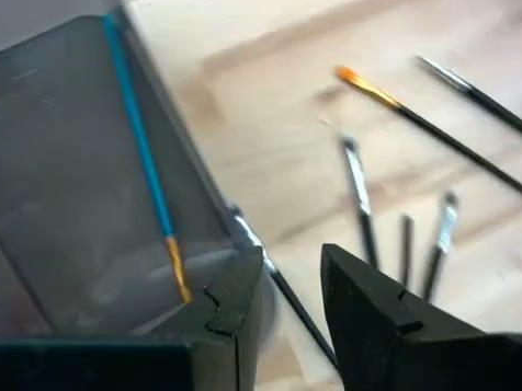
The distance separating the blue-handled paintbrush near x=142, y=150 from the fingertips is 14 cm.
